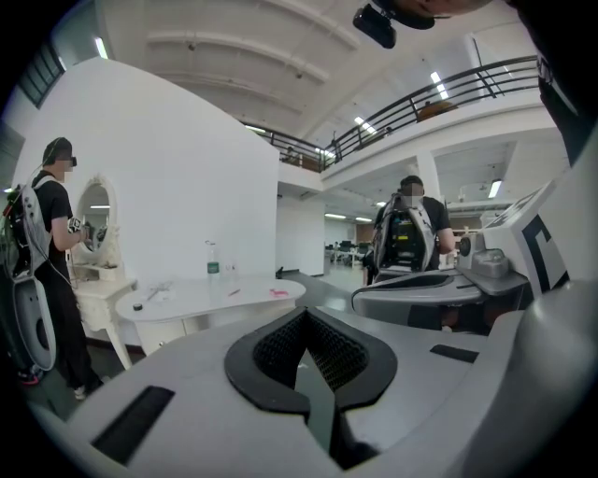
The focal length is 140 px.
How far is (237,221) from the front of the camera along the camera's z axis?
1080 millimetres

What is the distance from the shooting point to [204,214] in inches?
36.31

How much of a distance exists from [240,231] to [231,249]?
0.161 metres

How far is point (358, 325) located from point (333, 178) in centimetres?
350.8

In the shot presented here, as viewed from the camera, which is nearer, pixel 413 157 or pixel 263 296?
pixel 263 296

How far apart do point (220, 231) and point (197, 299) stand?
530 millimetres

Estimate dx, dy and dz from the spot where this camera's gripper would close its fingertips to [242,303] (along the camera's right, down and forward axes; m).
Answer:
(-0.315, 0.291, 0.566)

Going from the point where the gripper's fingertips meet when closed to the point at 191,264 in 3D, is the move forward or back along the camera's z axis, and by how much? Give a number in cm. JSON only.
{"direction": "forward", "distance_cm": 75.1}

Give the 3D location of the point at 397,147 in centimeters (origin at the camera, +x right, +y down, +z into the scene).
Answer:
(155.5, -146.3, 177.5)

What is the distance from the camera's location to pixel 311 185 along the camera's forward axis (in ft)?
11.187

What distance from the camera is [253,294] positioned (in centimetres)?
80.4

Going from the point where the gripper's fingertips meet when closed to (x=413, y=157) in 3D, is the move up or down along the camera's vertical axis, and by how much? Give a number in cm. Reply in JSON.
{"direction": "up", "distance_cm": 127.9}

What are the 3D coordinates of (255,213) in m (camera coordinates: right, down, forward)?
(-0.391, -0.221, 1.181)

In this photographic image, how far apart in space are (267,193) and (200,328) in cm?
115.5

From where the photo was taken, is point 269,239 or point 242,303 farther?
point 269,239

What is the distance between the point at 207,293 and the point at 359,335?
939 millimetres

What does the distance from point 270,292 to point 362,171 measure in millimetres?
2666

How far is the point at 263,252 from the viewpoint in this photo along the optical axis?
1.232 m

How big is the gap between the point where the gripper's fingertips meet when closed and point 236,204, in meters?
1.147

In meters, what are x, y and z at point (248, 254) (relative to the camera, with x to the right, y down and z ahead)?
(-0.439, 0.131, 1.134)

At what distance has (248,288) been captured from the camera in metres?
0.883

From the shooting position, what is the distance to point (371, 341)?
0.058 metres

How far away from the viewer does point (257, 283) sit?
3.280 ft

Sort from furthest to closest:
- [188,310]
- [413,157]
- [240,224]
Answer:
[413,157]
[240,224]
[188,310]

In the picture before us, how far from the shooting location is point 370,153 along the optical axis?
2148mm

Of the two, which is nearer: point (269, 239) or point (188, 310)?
point (188, 310)

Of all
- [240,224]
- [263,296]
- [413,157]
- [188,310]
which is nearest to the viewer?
[188,310]
